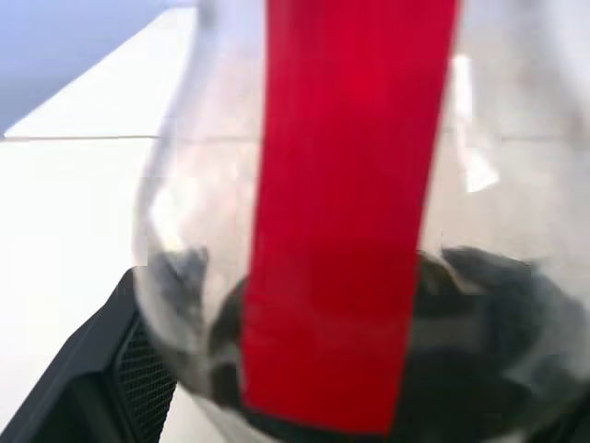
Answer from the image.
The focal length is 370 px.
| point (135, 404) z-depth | 6.2cm. |
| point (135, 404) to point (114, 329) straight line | 1.3cm. |
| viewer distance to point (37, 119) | 33.3cm. |
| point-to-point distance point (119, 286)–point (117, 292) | 0.2cm. |
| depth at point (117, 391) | 5.9cm. |
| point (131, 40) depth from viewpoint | 49.7cm. |
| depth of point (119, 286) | 7.5cm. |
